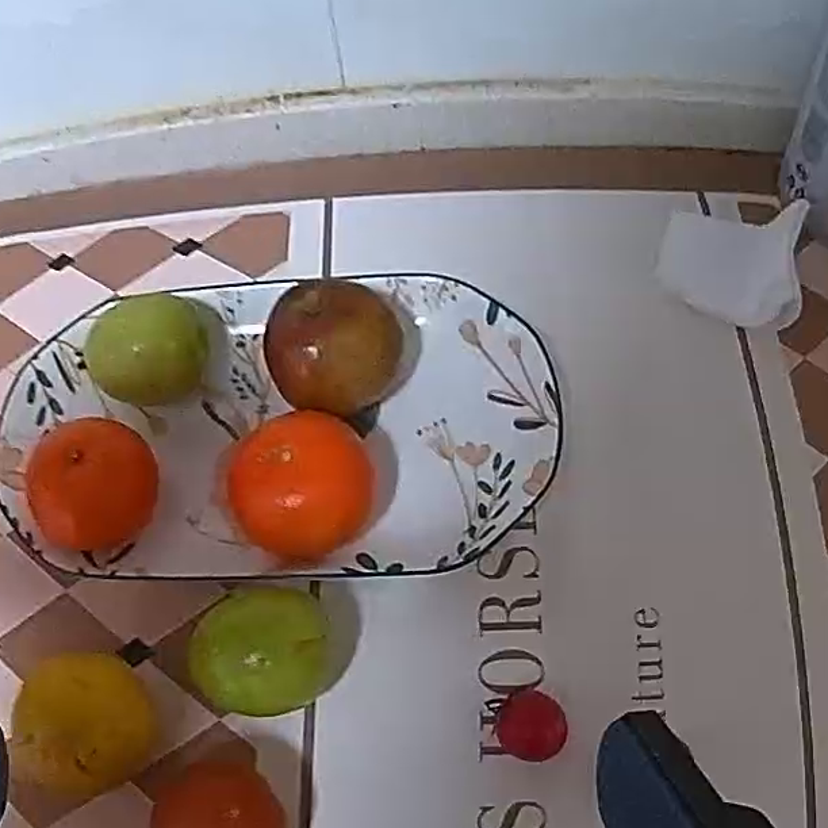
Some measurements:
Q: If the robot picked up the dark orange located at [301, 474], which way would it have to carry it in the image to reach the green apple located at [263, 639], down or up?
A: Down.
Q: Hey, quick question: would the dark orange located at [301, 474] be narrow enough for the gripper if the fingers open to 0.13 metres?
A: Yes.
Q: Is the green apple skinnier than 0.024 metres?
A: No.
